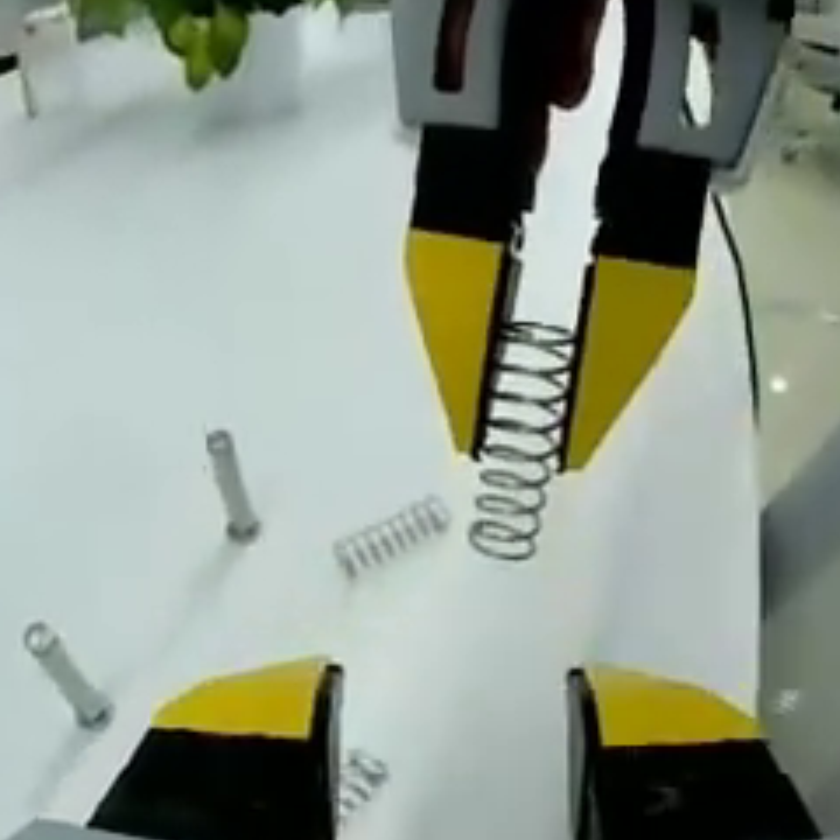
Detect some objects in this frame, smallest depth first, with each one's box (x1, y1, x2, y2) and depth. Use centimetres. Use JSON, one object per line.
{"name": "metal cylinder", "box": [24, 623, 112, 728], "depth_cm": 21.9}
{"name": "metal cylinder", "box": [206, 430, 262, 542], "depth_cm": 30.4}

